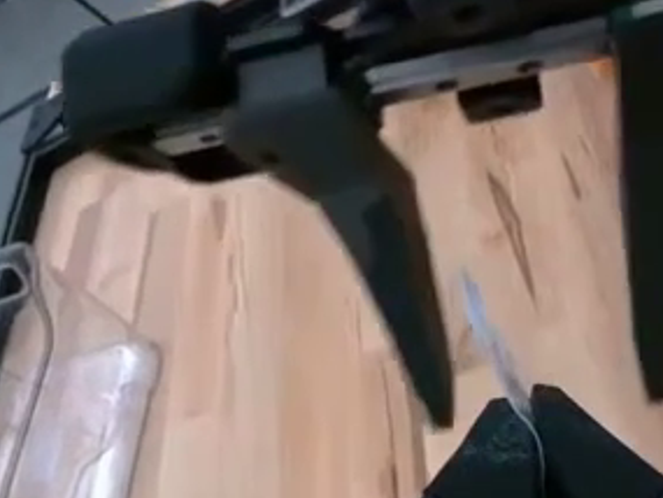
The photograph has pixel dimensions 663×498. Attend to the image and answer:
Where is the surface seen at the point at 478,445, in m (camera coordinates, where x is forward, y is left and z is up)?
(0.084, -0.017, -0.022)

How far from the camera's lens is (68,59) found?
182 mm

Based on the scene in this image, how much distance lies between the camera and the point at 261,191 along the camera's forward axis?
559 mm

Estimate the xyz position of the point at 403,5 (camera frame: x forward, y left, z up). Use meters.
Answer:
(0.167, -0.016, 0.053)

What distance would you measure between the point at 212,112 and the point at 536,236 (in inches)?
10.05

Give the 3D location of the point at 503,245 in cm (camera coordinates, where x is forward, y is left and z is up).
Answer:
(40.5, -9.5, 0.2)

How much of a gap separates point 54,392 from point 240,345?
0.540 feet

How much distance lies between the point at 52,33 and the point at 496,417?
3729 millimetres

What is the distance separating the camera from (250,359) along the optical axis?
472 millimetres

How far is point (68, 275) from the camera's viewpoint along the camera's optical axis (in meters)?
0.644

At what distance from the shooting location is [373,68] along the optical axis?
179 mm

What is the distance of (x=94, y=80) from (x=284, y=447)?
0.281 meters

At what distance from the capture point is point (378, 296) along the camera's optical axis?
0.163m

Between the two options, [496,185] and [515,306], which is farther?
[496,185]

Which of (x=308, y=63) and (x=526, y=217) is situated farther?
(x=526, y=217)

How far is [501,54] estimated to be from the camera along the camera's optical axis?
0.558 feet

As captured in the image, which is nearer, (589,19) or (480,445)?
(480,445)

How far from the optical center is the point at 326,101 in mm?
160

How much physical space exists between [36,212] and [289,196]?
298 millimetres

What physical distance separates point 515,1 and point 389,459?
26.8 cm

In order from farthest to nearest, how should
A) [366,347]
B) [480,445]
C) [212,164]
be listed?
[366,347], [212,164], [480,445]

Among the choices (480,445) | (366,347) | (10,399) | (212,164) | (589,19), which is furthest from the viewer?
(10,399)

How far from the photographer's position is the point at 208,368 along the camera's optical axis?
19.21 inches
